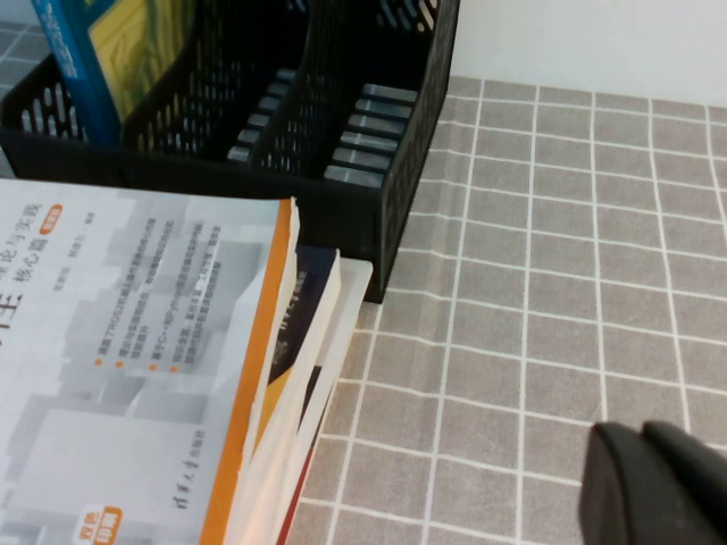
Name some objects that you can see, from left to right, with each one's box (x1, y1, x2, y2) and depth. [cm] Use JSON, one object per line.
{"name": "black plastic file organizer", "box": [0, 0, 459, 301], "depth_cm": 55.5}
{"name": "white paperback book", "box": [0, 181, 298, 545], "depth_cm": 28.7}
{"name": "blue and yellow book", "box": [32, 0, 195, 145], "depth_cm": 47.1}
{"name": "dark blue book", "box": [258, 246, 339, 442], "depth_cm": 35.0}

